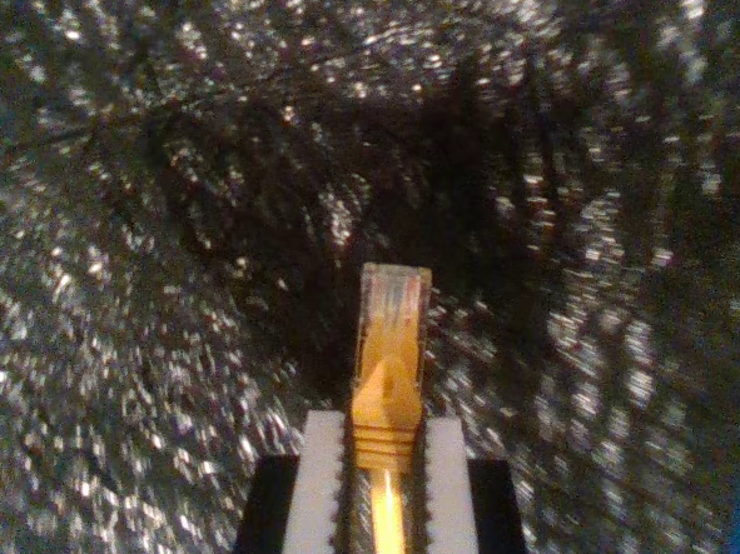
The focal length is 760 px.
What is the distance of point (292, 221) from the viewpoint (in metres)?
0.135

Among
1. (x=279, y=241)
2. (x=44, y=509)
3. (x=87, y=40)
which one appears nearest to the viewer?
(x=87, y=40)

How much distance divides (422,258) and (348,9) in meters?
0.047

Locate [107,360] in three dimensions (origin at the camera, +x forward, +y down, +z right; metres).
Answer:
(0.143, 0.015, -0.048)

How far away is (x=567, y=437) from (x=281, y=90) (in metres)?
0.101

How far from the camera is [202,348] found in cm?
14.5

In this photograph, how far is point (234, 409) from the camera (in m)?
0.153

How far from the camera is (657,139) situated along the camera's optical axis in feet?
0.457

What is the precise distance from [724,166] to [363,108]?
0.072 meters

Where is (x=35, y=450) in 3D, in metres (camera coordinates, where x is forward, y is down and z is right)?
(0.151, 0.034, -0.064)

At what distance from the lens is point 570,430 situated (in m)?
0.172

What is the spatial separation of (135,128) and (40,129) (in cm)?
1.4

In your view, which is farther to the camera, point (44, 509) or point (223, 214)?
point (44, 509)

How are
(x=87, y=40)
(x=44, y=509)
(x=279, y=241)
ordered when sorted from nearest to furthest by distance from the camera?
(x=87, y=40)
(x=279, y=241)
(x=44, y=509)

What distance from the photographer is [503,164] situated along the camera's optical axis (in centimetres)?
13.6

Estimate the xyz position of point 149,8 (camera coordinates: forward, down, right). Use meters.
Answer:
(0.115, -0.040, -0.033)

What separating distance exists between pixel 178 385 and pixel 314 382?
26mm

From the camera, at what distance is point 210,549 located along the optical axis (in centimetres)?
17.1

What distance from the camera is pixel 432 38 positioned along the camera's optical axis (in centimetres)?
12.4

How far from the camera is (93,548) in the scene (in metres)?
0.165

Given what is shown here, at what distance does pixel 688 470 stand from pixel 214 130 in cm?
13.9

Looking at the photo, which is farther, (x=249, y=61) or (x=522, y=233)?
(x=522, y=233)
